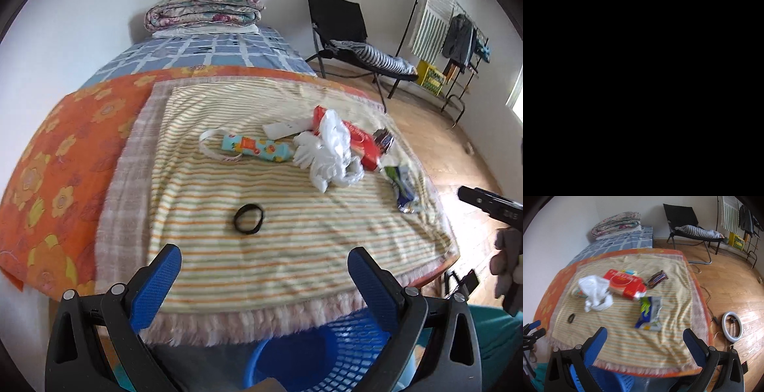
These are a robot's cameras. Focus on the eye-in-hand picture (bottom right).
whats closer to the camera the blue-green snack wrapper @ (651, 313) or the red packet @ (625, 283)
Reply in plain English.
=> The blue-green snack wrapper is closer.
What's the depth of point (579, 321) in this frame (millimetres)? A rough figure will do. Reply in plain English.
=> The depth is 261 millimeters.
Is the dark candy wrapper @ (657, 279) or is the crumpled white plastic bag @ (595, 291) the farther one from the camera? Reply in plain English.
=> Farther: the dark candy wrapper
Is it point (632, 337) or point (588, 251) that's closer to the camera? Reply in plain English.
=> Point (632, 337) is the nearer one.
does point (607, 253) sit closer to the lens than point (612, 366) does
Return a boolean.
=> false
What's the z-distance of point (654, 315) from the camera (millimetres)? A rough figure will do. Reply in plain English.
=> Approximately 237 millimeters.
Looking at this photo, what's the depth of point (677, 343) (millimetres)? A rough figure will do. Reply in plain English.
=> I'd say 207 millimeters.
I need the actual distance from the blue-green snack wrapper @ (651, 313) to the red packet @ (625, 283), not the on-screen one. Give it in millimetres. A rough figure will do. Reply in plain English.
=> That's roughly 132 millimeters.
